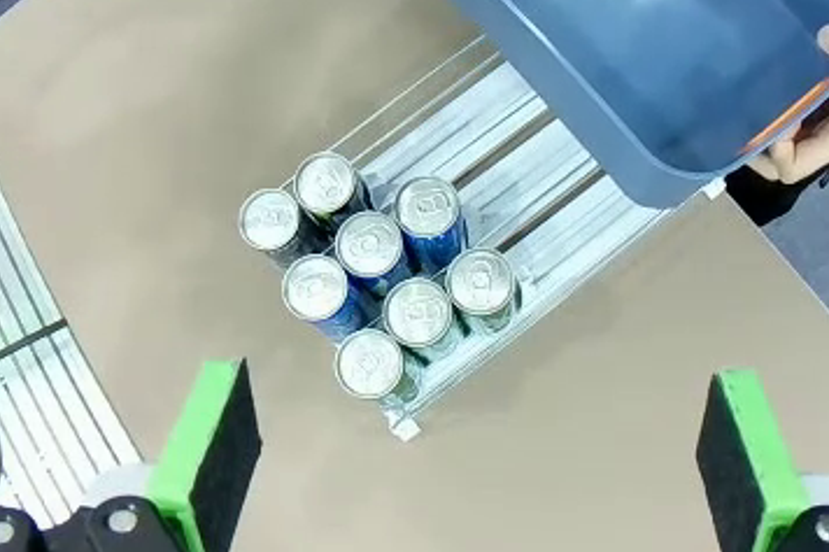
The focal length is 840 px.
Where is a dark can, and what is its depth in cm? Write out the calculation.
Location: (369, 238)
Endpoints: (348, 219), (399, 282)
Size in pixels = sqrt((399 - 348)^2 + (282 - 219)^2) = 81 px
Real size: about 6.3 cm
Distance = focal length * real size / size in pixels = 840 * 6.3 / 81 = 65.3 cm
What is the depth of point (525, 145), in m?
0.801
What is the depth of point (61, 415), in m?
0.881
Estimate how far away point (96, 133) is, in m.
0.851
